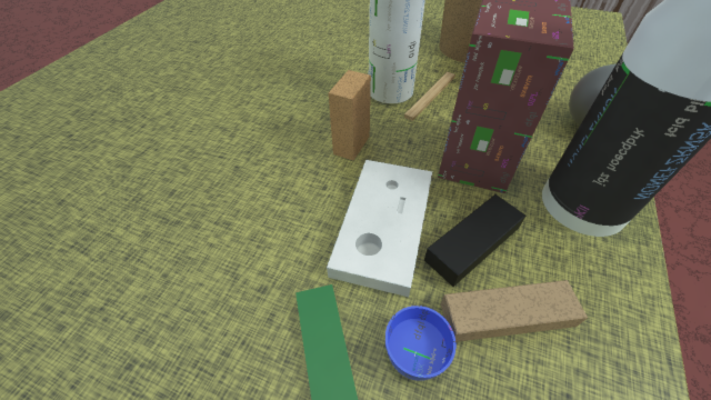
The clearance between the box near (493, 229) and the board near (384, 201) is 0.6 centimeters.
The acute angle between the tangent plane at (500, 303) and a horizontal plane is 0 deg.
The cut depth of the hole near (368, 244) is 1.4 centimeters.
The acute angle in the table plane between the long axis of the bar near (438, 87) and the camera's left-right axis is 54 deg.
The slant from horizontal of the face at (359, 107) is 90 deg.
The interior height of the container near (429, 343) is 1.4 centimeters.
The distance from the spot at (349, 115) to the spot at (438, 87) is 16.5 centimeters.
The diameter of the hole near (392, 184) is 1.1 centimeters.
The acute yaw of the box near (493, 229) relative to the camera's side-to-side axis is 39 deg.
